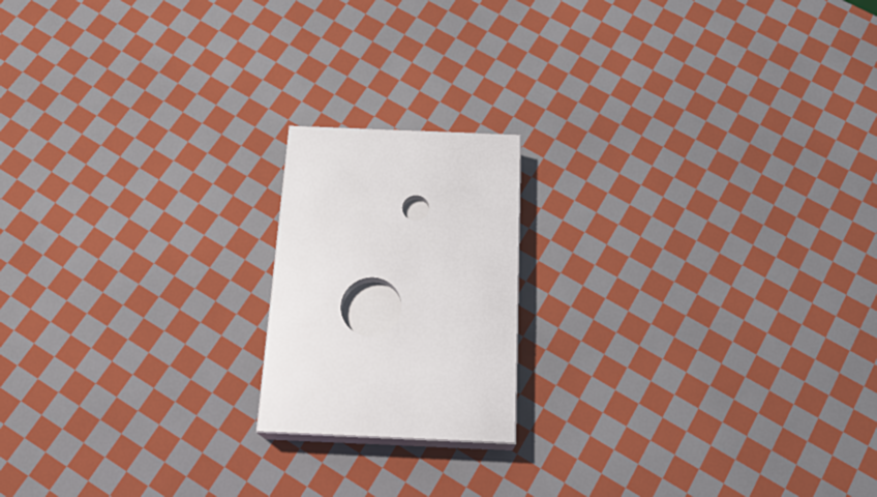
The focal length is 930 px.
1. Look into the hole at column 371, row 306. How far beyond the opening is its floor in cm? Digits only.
0.5
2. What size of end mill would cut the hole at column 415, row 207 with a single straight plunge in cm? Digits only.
0.9
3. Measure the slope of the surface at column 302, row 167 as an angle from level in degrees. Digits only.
0
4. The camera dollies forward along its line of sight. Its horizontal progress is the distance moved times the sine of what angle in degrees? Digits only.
19
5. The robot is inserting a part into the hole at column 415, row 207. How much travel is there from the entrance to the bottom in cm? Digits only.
0.4
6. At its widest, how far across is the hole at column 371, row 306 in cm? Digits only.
1.9
